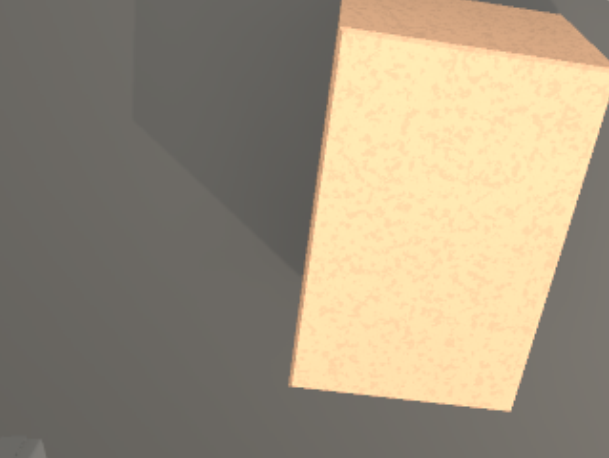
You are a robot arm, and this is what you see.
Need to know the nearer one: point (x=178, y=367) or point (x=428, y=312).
Point (x=428, y=312)

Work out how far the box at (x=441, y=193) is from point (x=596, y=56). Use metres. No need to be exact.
0.04 m

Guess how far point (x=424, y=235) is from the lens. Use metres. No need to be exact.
0.15 m

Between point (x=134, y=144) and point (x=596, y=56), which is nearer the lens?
Point (x=596, y=56)

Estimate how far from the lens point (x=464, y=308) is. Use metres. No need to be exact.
0.16 m

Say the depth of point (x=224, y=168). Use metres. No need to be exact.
0.20 m

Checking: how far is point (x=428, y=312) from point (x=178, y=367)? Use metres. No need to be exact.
0.10 m

